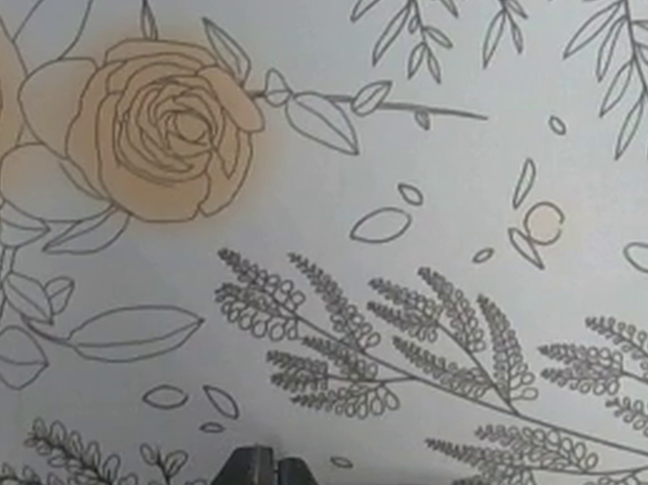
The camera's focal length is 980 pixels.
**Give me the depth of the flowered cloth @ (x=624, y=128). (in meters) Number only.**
0.143

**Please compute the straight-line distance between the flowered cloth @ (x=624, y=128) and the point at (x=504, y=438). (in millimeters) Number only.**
49

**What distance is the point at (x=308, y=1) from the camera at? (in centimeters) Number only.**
14.0

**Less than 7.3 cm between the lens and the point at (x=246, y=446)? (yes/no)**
no

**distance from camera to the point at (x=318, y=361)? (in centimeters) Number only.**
14.8

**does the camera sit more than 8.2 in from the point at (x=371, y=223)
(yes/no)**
no

